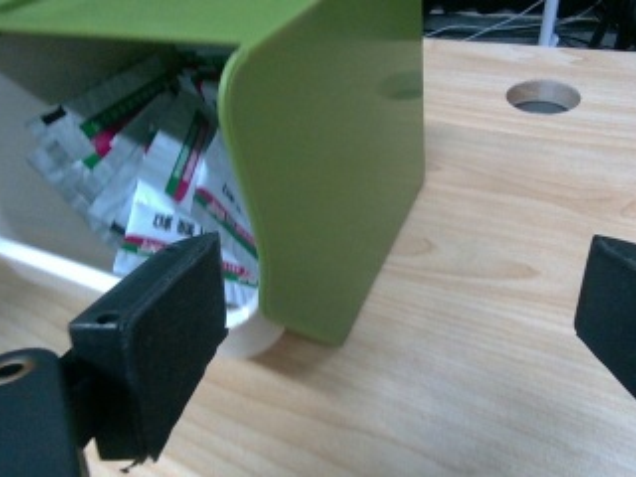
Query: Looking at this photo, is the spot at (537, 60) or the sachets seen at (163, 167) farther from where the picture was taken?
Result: the spot at (537, 60)
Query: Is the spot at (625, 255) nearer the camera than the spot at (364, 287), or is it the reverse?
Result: the spot at (625, 255)
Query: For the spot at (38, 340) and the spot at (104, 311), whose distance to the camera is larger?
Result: the spot at (38, 340)
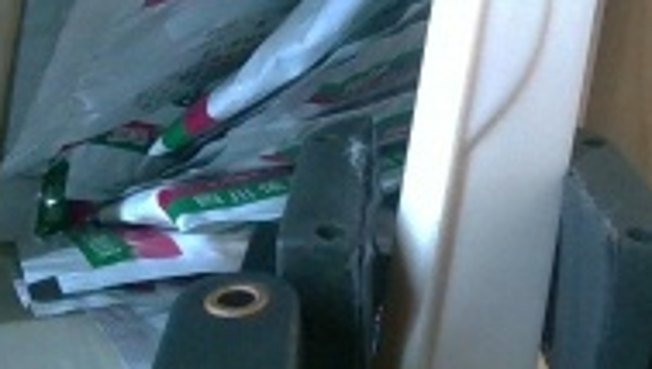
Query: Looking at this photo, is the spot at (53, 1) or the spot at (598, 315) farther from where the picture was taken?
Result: the spot at (53, 1)
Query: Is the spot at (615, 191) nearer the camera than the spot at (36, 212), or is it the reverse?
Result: the spot at (615, 191)
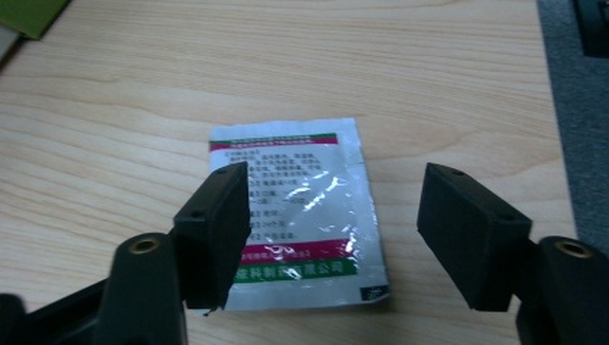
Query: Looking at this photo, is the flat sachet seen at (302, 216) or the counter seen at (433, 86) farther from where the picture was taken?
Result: the counter
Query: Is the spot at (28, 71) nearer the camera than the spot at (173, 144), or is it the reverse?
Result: the spot at (173, 144)
